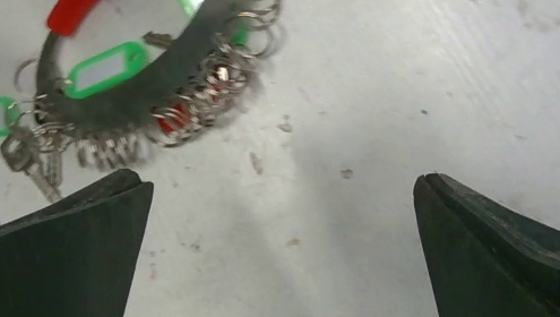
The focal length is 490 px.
The camera's distance to the spot at pixel (x=327, y=40) comes out to 9.0 inches.
The camera's distance to the red tag at (x=172, y=123) comes out to 9.8 inches.
The camera's distance to the spot at pixel (x=156, y=294) comes out to 10.4 inches.
The camera's distance to the spot at pixel (x=28, y=161) comes out to 11.1 inches.
The camera's distance to the spot at pixel (x=67, y=266) comes out to 3.9 inches.
The camera's distance to the spot at pixel (x=355, y=152) comes out to 9.1 inches.
A straight line from the red tag at (x=172, y=123) to the spot at pixel (x=156, y=294) would be 3.6 inches long.
Of the spot at pixel (x=140, y=233) and the spot at pixel (x=129, y=108), the more distant from the viewpoint is the spot at pixel (x=129, y=108).
